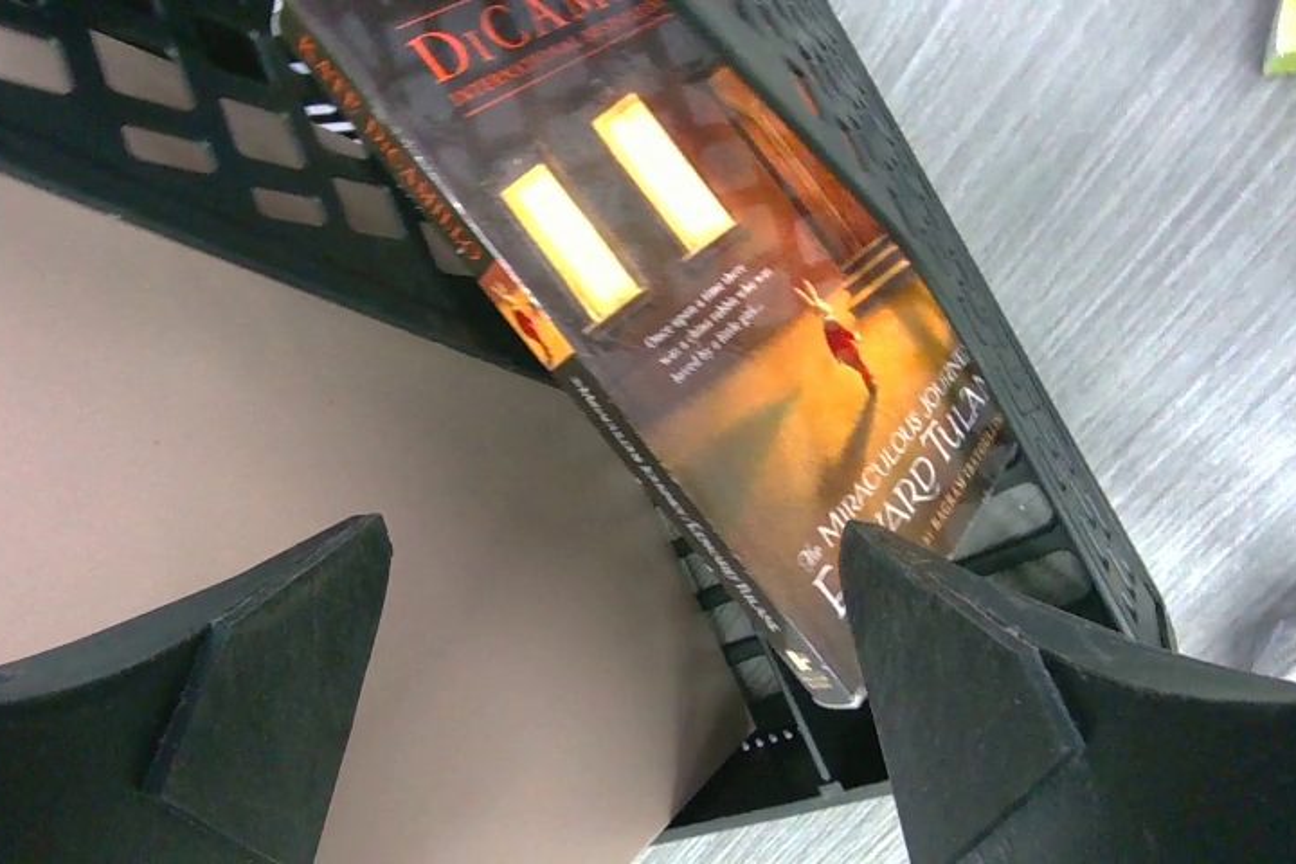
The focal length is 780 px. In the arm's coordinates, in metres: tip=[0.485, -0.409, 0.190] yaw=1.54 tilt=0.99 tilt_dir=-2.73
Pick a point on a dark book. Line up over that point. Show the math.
Dark book: pixel (701, 283)
Going straight down, the gripper lands at: (684, 514)
Offset right in the picture ≈ -0.003 m
Offset up in the picture ≈ 0.054 m
Picture right, in the arm's axes = (cos(yaw), sin(yaw)) = (cos(1.54), sin(1.54)) = (0.031, 1.000)
Picture up, in the arm's axes = (-sin(yaw), cos(yaw)) = (-1.000, 0.031)
Move = offset right × picture right + offset up × picture up = -0.003 × (0.031, 1.000) + 0.054 × (-1.000, 0.031) = (-0.054, -0.001) m
New position = tip + move = (0.485, -0.409) + (-0.054, -0.001) = (0.431, -0.410) m
Length of the move = √((-0.054)² + (-0.001)²) = 0.054 m
Already lined up (within 0.02 m)? 0.054 ≥ 0.02, so no
